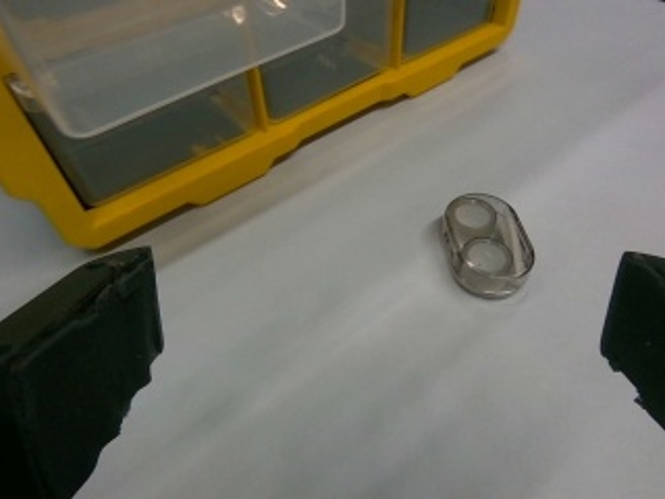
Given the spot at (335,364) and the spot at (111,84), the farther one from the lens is the spot at (335,364).
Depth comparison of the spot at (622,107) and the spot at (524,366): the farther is the spot at (622,107).
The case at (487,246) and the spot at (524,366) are 6.4 cm apart.
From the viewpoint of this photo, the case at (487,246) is 23.7 cm away.
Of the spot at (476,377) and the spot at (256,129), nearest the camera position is the spot at (476,377).
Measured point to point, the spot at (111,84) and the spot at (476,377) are 18.9 cm apart.
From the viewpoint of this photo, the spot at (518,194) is 28.6 cm away.
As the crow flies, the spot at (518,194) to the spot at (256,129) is 17.4 cm.
